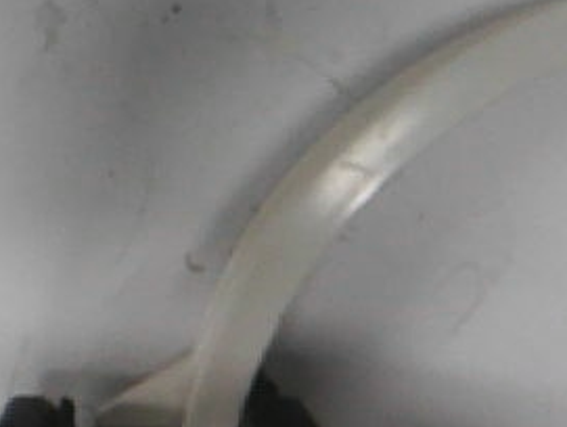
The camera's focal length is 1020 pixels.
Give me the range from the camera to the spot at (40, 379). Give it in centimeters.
around 13cm
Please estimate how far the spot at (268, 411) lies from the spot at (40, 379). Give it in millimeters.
around 31mm
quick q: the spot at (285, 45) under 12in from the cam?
yep
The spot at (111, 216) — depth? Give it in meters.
around 0.13m
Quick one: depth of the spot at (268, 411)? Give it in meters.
around 0.12m
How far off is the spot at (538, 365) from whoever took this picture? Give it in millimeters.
around 134mm
